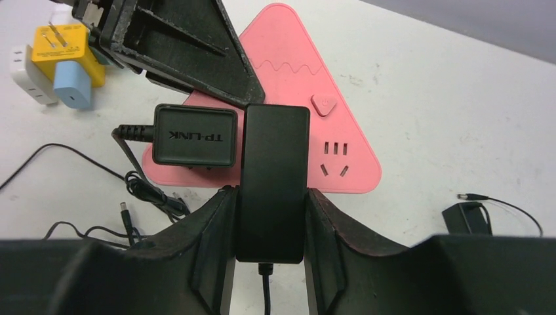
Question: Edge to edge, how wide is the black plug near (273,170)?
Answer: Approximately 29 mm

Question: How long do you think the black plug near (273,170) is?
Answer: Approximately 69 mm

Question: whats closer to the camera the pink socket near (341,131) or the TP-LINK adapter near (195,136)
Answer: The TP-LINK adapter

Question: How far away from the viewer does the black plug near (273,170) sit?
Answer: Approximately 124 mm

